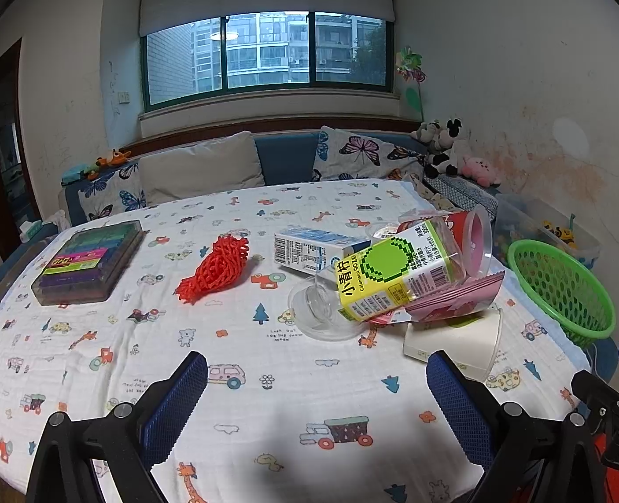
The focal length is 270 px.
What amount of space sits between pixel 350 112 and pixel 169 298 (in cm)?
202.3

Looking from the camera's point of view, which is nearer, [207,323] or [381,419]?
[381,419]

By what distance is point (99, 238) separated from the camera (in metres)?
0.403

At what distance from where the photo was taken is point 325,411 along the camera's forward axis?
194 mm

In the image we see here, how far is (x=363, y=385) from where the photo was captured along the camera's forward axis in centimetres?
21.4

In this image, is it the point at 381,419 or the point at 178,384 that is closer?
the point at 178,384

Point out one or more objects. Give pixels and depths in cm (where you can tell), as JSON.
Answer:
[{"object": "red mesh net", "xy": [214, 269]}, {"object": "blue-white milk carton", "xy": [311, 249], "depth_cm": 31.2}, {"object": "marker box", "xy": [86, 262], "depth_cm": 33.1}, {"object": "pink snack wrapper", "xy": [452, 299], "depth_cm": 16.7}, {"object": "clear plastic cup", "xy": [320, 304]}, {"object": "yellow-green drink carton", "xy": [392, 277], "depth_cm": 21.3}]

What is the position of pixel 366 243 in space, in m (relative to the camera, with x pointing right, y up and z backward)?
(0.069, 0.010, -0.322)

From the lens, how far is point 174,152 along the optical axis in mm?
1115

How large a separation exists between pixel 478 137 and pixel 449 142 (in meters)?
0.185

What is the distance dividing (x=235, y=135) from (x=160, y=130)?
3.231 ft

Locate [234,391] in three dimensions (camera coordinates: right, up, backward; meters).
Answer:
(-0.067, -0.122, -0.211)

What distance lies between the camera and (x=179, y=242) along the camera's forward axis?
450mm

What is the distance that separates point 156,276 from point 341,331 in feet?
0.947

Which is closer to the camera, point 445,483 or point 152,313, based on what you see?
point 445,483

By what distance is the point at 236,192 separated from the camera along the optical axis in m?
0.658

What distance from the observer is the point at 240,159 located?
1.194 metres

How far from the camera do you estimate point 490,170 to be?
109.9cm
